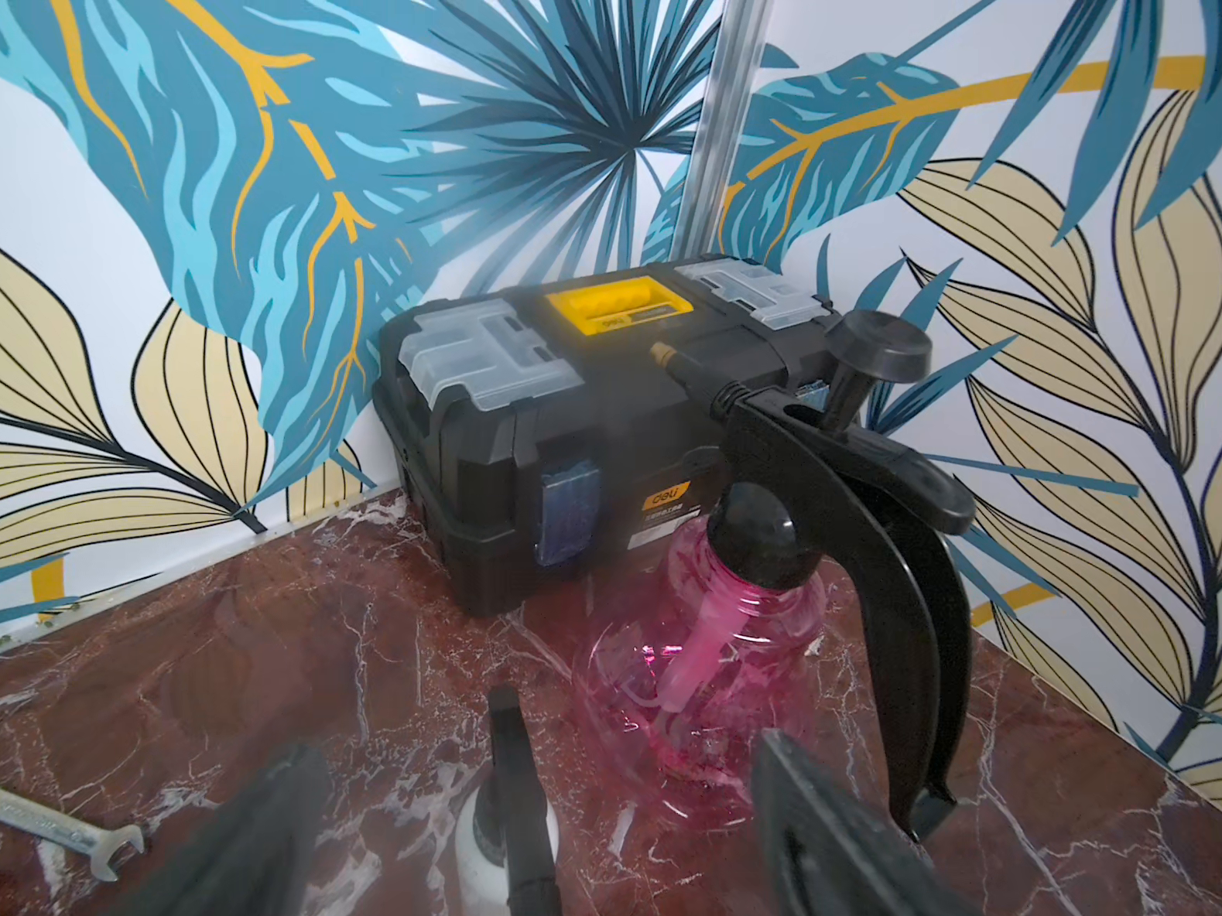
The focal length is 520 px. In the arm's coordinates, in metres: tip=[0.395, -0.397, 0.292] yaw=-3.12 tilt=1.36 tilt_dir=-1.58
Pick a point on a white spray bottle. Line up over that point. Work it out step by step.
White spray bottle: pixel (505, 835)
Where the gripper would land: (503, 905)
Offset right in the picture ~ 0.000 m
Offset up in the picture ~ 0.018 m
Picture right, in the arm's axes = (cos(yaw), sin(yaw)) = (cos(-3.12), sin(-3.12)) = (-1.000, -0.022)
Picture up, in the arm's axes = (-sin(yaw), cos(yaw)) = (0.022, -1.000)
Move = offset right * picture right + offset up * picture up = 0.000 * (-1.000, -0.022) + 0.018 * (0.022, -1.000) = (0.000, -0.018) m
Goal = tip + move = (0.395, -0.397) + (0.000, -0.018) = (0.395, -0.415) m
Length of the move = sqrt(0.000**2 + (-0.018)**2) = 0.018 m
Lined up already (within 0.02 m)? 0.018 < 0.02, so yes
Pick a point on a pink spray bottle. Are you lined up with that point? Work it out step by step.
Pink spray bottle: pixel (702, 644)
Where the gripper would land: (503, 905)
Offset right in the picture ~ 0.100 m
Offset up in the picture ~ 0.110 m
Picture right, in the arm's axes = (cos(yaw), sin(yaw)) = (cos(-3.12), sin(-3.12)) = (-1.000, -0.022)
Picture up, in the arm's axes = (-sin(yaw), cos(yaw)) = (0.022, -1.000)
Move = offset right * picture right + offset up * picture up = 0.100 * (-1.000, -0.022) + 0.110 * (0.022, -1.000) = (-0.098, -0.112) m
Goal = tip + move = (0.395, -0.397) + (-0.098, -0.112) = (0.297, -0.509) m
Length of the move = sqrt((-0.098)**2 + (-0.112)**2) = 0.149 m
Lined up (within 0.02 m)? 0.149 >= 0.02, so no
